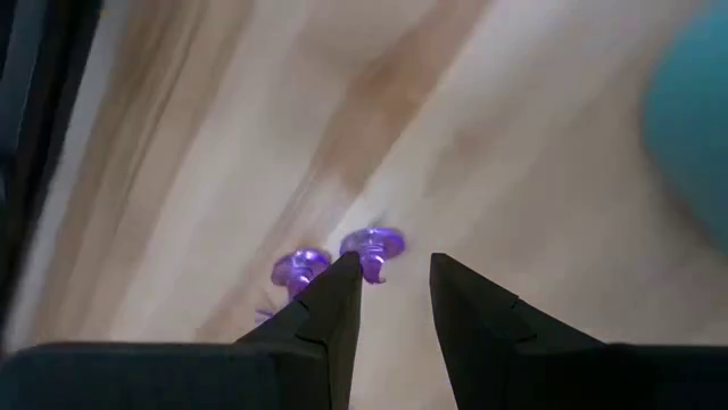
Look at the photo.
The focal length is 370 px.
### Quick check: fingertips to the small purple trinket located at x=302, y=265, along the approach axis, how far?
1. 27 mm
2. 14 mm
1

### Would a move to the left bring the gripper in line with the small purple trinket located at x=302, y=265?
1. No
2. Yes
2

